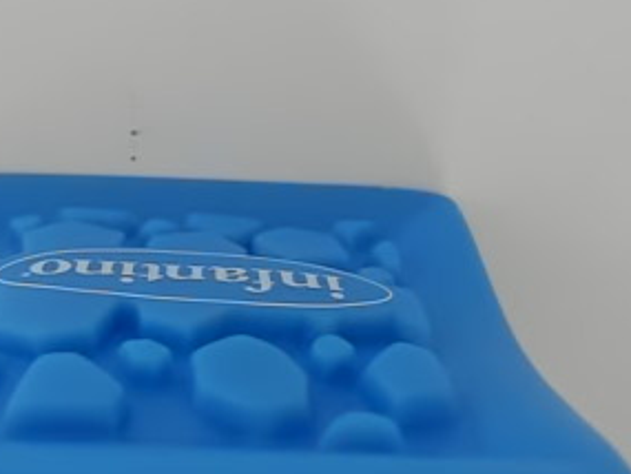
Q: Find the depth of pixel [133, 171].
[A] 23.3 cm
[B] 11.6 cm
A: B
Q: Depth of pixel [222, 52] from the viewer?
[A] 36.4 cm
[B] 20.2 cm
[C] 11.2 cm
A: C
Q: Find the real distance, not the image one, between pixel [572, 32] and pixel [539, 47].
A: 0.4 cm
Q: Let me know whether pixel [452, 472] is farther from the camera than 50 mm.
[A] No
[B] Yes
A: B
